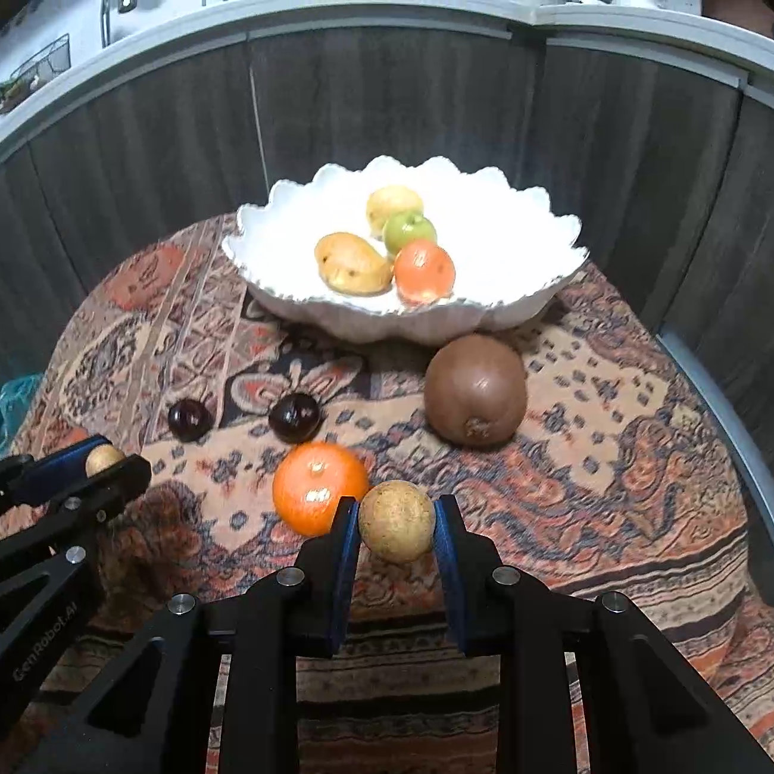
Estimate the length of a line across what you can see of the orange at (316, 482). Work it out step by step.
True size: about 4.4 cm
Opposite edges: (281, 518), (350, 450)
Apparent size = sqrt((350 - 281)^2 + (518 - 450)^2) = 97 px
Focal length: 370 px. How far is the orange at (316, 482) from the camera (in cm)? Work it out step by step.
Depth = focal length * true size / apparent size = 370 * 4.4 / 97 = 16.8 cm
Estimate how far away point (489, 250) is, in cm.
31.2
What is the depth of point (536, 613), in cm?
6.1
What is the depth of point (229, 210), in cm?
48.9
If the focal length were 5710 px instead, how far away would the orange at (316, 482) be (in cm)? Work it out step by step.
Depth = focal length * true size / apparent size = 5710 * 4.4 / 97 = 259.0 cm
